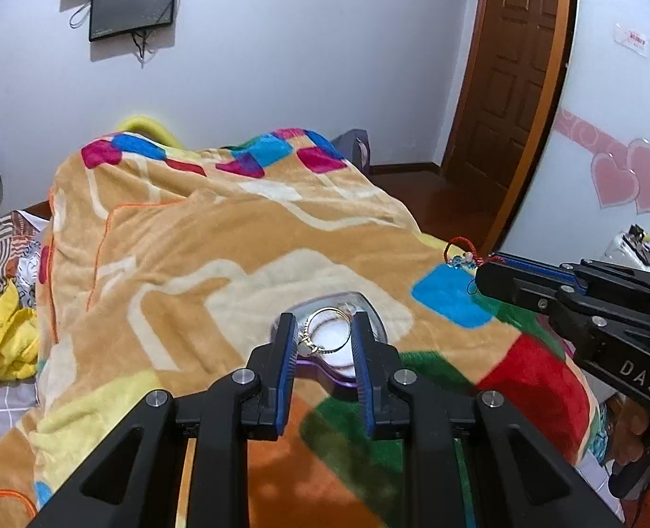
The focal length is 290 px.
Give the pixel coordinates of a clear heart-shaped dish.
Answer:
(375, 318)

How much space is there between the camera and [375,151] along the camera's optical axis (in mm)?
1867

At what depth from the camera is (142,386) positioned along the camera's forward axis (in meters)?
0.171

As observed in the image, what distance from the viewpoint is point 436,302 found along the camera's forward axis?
1.039ft

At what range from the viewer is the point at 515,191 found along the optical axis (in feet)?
3.335

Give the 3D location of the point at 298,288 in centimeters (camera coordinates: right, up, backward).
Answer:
(-2.9, -2.7, -32.3)

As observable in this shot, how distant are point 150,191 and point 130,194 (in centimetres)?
4.3

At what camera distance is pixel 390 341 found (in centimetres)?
27.2

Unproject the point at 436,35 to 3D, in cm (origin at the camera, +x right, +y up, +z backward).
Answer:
(76.1, 153.1, -139.0)

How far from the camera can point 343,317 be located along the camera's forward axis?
0.274 meters

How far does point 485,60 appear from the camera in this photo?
1399 mm

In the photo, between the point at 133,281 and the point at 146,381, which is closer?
the point at 146,381

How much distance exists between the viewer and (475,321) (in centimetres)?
29.1

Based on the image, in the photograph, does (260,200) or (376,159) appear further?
(376,159)

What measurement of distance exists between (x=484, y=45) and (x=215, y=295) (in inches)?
87.51

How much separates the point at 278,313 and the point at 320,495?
7.24 inches

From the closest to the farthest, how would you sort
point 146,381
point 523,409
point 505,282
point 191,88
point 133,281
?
1. point 505,282
2. point 146,381
3. point 523,409
4. point 133,281
5. point 191,88

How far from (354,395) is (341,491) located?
0.270ft
